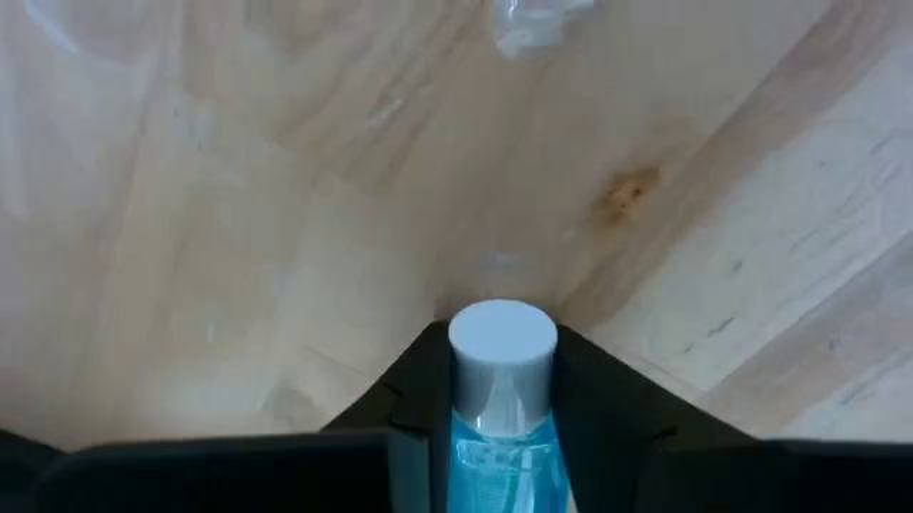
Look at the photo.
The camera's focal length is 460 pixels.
Laterally, the small blue tube @ (500, 449) lies away from the gripper tips by 2 mm to the left.
From the end effector fingertips to the white cap @ (502, 342) it is 21 mm.
